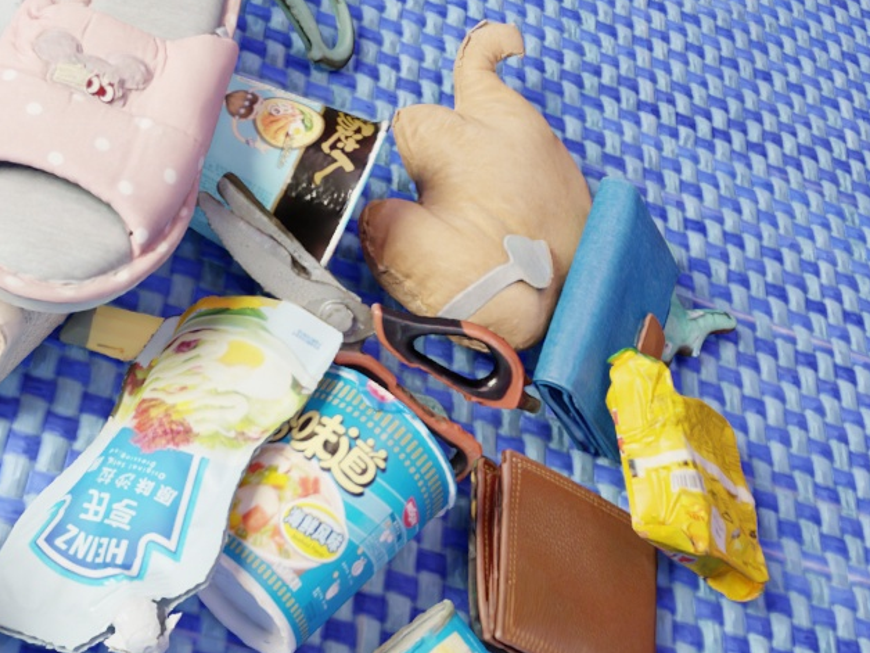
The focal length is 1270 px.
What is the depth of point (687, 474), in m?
0.661
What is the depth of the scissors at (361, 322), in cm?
64.0
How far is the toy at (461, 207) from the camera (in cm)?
76.0
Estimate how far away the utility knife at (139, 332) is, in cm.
66.9
